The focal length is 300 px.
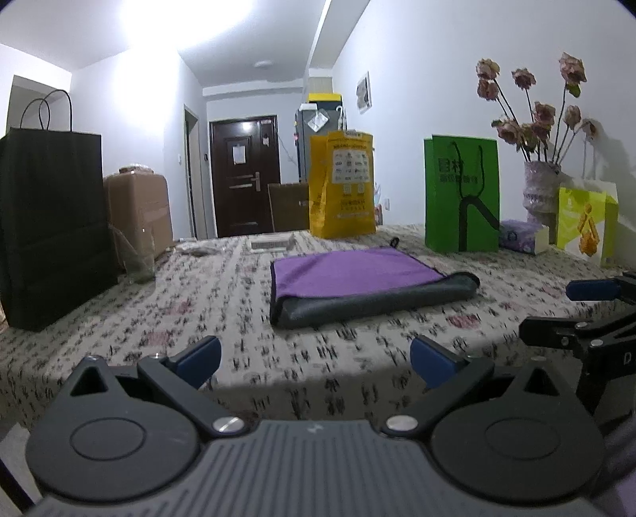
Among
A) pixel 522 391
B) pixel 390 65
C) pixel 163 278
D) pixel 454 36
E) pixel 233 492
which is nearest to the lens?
pixel 233 492

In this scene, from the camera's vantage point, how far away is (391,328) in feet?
1.080

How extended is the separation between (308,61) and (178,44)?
5.898 ft

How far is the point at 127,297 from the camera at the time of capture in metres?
0.457

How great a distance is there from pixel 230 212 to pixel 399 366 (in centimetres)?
500.9

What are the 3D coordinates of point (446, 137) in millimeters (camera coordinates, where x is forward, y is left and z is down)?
(585, -296, -289)

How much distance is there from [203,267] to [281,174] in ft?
14.563

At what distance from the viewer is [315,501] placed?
0.037m

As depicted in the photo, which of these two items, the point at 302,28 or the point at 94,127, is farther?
the point at 302,28

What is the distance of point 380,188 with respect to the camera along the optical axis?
242.6 centimetres

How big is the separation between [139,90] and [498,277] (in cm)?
348.0

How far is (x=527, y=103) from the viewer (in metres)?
0.747

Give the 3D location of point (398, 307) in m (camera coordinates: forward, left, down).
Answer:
(0.372, -0.107, 0.054)

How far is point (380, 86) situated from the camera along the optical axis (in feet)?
6.693

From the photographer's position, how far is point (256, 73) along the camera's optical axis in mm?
3833

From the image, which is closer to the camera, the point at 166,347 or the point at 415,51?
the point at 166,347

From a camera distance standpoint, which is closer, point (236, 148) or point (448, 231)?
point (448, 231)

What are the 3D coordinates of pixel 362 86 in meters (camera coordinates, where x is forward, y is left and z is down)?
(2.411, -0.432, -1.685)

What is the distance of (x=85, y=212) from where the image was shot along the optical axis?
1.412 feet

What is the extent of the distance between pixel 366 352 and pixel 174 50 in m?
3.899

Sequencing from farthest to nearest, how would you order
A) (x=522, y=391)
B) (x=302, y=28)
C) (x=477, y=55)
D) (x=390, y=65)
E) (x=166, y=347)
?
(x=302, y=28)
(x=390, y=65)
(x=477, y=55)
(x=166, y=347)
(x=522, y=391)

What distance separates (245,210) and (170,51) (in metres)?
2.953

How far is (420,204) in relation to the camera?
1751 millimetres
